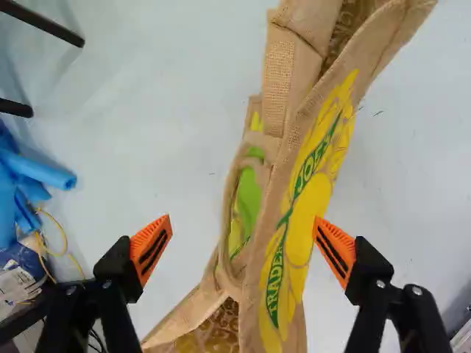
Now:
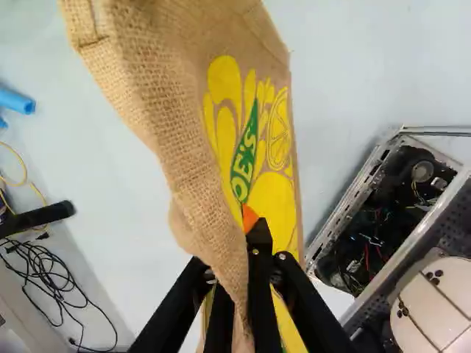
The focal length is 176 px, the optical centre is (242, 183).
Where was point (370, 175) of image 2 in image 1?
out of view
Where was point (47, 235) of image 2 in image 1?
hidden
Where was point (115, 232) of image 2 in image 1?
[149, 315]
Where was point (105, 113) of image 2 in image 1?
[144, 190]
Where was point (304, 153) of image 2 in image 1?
[401, 246]
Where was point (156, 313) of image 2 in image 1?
on the gripper
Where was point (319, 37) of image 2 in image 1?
[420, 92]
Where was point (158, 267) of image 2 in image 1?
out of view
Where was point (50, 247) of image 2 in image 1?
hidden
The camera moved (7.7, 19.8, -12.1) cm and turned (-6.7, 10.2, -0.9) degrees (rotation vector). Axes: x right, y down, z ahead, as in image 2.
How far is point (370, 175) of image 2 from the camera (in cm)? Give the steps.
Same point in image 1: out of view, so can't triangulate
Depth by eye ≈ 50.9 cm
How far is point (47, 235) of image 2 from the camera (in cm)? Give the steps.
Same point in image 1: hidden, so can't triangulate
Depth by eye ≈ 76.6 cm
